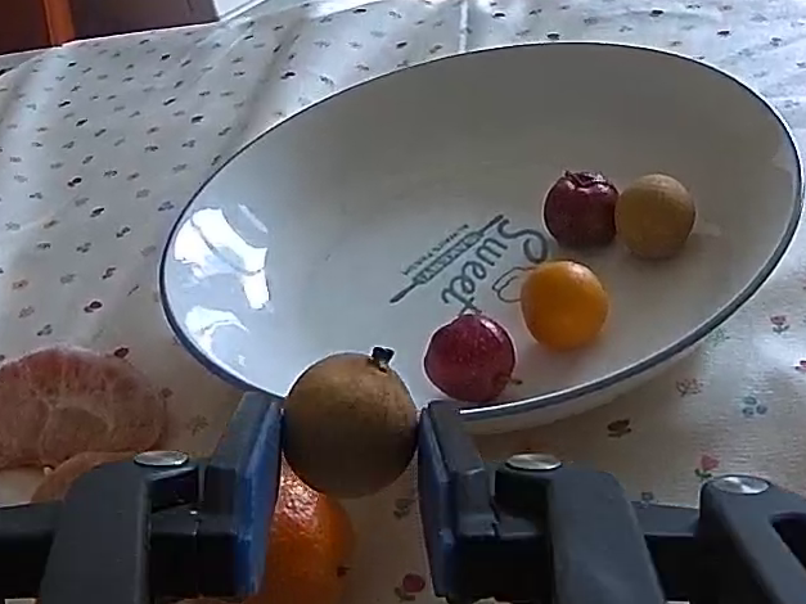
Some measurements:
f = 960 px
Does dragging the tiny orange fruit at pixel (567, 305) leftward take it away from the middle of the image? no
A person stands in front of the camera, facing it. Which of their hands, left or right, is farther from the tiny orange fruit at pixel (567, 305)? right
